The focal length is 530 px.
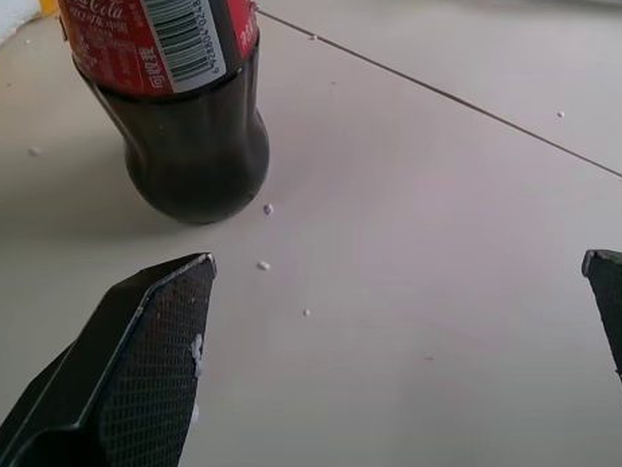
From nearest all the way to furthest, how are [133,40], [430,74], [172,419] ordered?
[172,419], [133,40], [430,74]

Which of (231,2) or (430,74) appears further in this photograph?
(430,74)

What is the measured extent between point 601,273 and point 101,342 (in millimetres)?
85

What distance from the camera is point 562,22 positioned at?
0.914 feet

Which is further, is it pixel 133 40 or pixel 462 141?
pixel 462 141

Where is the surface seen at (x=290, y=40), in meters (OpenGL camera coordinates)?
(-0.010, 0.096, -0.266)

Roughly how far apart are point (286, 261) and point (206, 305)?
4.33 inches

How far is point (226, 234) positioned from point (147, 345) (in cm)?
14.2

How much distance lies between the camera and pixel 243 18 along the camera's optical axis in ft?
0.504

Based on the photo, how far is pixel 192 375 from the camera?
3.48 inches

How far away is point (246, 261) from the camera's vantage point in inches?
8.09

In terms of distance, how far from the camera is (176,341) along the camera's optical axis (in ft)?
0.266

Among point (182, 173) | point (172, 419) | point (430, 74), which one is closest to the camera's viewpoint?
point (172, 419)

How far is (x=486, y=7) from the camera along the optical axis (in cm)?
28.2

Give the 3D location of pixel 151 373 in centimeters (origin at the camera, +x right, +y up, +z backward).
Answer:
(-2.1, -1.9, -7.1)

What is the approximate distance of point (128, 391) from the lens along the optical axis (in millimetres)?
64

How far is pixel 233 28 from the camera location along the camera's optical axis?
0.150 metres

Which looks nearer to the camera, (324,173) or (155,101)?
(155,101)

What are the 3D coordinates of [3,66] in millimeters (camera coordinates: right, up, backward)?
(-144, 78, -250)

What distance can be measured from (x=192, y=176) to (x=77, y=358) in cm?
13.6

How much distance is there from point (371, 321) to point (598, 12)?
0.222 metres

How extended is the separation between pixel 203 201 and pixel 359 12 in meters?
0.141

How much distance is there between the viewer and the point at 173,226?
211mm
